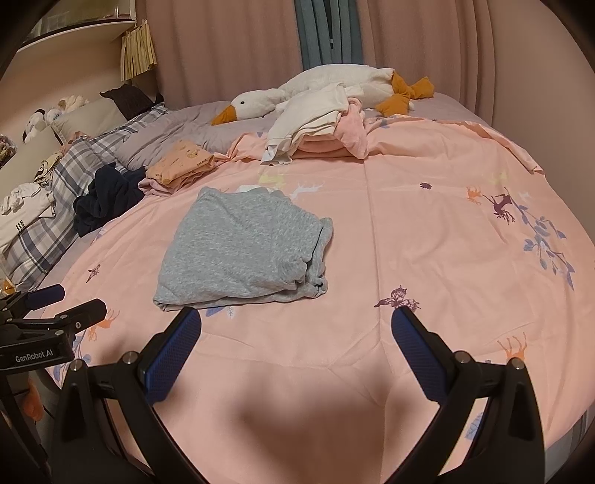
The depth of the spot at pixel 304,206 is 41 cm.
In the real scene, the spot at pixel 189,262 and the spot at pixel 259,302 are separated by 11 cm, point to point.
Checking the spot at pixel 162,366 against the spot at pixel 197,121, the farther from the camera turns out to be the spot at pixel 197,121.
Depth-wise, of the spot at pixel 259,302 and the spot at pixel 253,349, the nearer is the spot at pixel 253,349.
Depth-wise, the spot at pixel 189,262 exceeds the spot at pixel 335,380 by 10 cm.
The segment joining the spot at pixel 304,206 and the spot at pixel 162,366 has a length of 37 cm.
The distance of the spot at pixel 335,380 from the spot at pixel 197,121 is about 121 cm.
